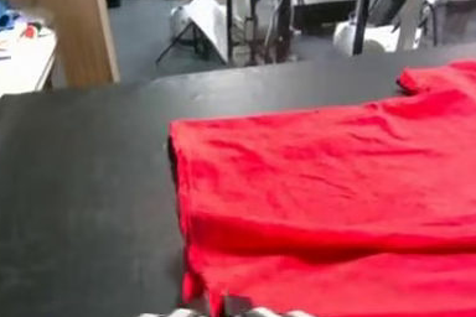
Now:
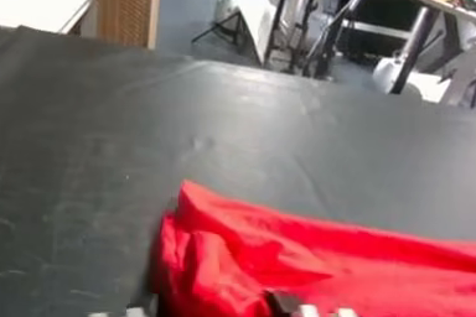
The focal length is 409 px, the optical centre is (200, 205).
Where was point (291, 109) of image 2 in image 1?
[240, 97]
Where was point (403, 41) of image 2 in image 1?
[354, 2]
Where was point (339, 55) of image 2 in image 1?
[297, 33]
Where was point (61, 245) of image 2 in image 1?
[83, 243]
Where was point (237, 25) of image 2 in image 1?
[194, 34]
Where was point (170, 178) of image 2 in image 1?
[153, 178]
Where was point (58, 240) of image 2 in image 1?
[80, 240]
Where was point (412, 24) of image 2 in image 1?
out of view
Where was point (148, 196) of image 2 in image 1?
[138, 194]
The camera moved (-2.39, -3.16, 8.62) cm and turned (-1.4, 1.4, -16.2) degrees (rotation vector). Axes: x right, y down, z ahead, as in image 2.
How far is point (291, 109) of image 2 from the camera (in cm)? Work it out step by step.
Match in image 1: (240, 97)
Lens distortion: small
With the camera's turn undone = (240, 97) rotated by (1.4, -1.4, 16.2) degrees = (260, 101)
Disparity in x = 260 - 291 = -31 px
Pixels from centre = 260 - 200 = 60 px
Depth = (focal length * move right - pixels from centre * move ahead) / disparity = (409 * (-2.39) - 60 * 8.62) / (-31) = (-977.51 - 517.2) / (-31) = -1494.71 / (-31) = 48.2 cm
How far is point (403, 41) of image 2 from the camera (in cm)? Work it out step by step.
Match in image 1: (354, 2)
Lens distortion: small
With the camera's turn undone = (354, 2) rotated by (1.4, -1.4, 16.2) degrees = (396, 42)
Disparity in x = 396 - 403 = -7 px, too small to triangulate
Depth by eye ≈ 357.7 cm
